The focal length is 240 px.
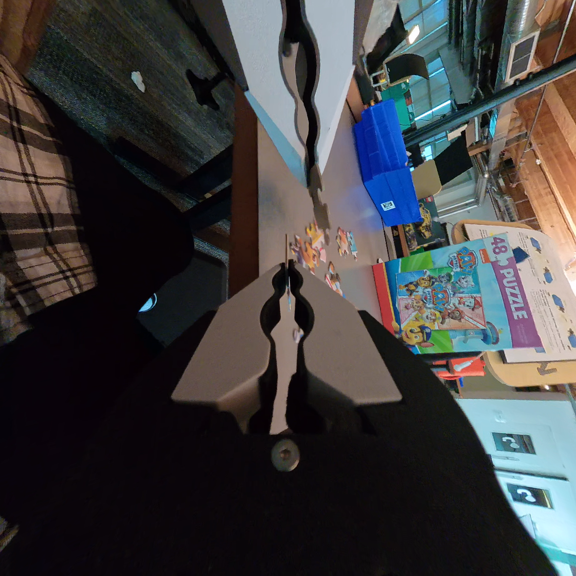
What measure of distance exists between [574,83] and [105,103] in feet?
22.208

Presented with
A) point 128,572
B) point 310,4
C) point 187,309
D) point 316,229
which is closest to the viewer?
point 128,572

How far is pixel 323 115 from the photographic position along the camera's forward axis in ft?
0.451

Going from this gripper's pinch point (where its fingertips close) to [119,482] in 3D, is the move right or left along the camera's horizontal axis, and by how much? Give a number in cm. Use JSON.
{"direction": "left", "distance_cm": 3.2}

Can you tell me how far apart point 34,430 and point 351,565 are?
0.692 ft

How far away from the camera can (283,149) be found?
0.484ft

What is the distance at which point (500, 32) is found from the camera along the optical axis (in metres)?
4.577

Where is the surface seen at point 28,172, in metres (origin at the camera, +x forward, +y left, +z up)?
(0.174, 0.187, 0.083)

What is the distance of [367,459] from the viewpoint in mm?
49

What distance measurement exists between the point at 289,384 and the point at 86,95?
113.8cm

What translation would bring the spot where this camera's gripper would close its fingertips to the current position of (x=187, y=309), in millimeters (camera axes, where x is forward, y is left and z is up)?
(736, 368, -93)

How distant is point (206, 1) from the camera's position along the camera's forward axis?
103mm

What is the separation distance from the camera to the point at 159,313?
0.794 meters

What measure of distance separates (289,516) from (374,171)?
644mm

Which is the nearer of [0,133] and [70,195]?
[0,133]

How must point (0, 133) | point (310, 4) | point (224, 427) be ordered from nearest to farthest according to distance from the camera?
point (224, 427) → point (310, 4) → point (0, 133)

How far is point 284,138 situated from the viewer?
14.0cm

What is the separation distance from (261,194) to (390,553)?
8.11 inches

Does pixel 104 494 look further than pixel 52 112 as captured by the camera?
No

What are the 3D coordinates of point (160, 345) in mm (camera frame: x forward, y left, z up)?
(256, 135, -61)

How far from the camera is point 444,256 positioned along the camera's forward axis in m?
0.425

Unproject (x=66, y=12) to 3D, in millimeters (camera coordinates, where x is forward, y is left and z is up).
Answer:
(789, 723, 898)

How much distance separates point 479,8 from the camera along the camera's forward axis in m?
4.511

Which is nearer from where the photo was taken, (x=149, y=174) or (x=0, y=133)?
(x=0, y=133)

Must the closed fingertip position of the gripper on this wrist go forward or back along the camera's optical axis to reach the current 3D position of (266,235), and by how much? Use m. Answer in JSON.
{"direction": "forward", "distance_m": 0.043}

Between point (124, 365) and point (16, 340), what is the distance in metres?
0.070

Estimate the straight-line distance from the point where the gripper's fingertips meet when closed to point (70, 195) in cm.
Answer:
20.2
